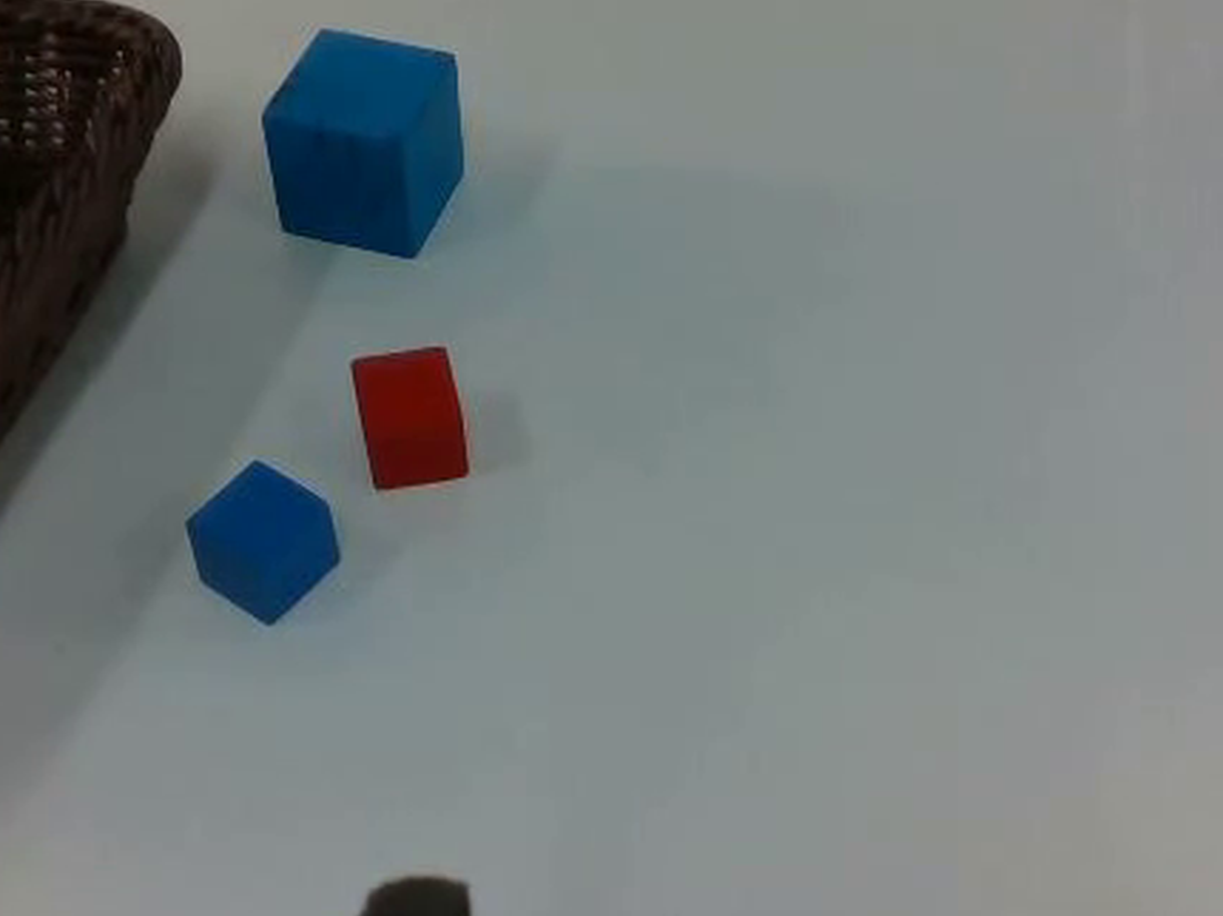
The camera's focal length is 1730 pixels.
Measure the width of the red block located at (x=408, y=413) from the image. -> About 29mm
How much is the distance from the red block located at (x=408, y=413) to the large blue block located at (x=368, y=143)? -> About 107mm
